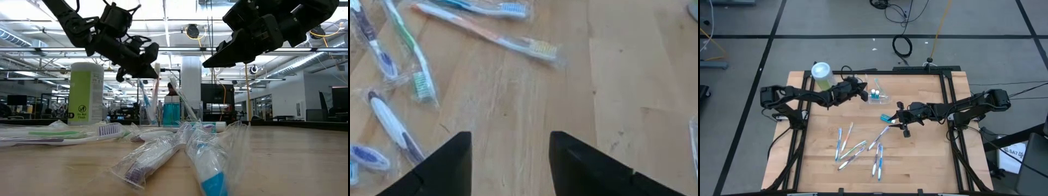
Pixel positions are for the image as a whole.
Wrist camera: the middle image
For this image, is the loose wrapped toothbrushes at pixel x=387, y=61 less than 40 centimeters away from the camera? Answer yes or no.
Answer: Yes.
Along the viewing direction, how far away is the point at x=379, y=47 in cm?
Answer: 31.2
what depth is the point at x=387, y=128 at
[cm]
Answer: 24.9
How much distance separates the camera from the point at x=533, y=11 in cm?
Answer: 41.1
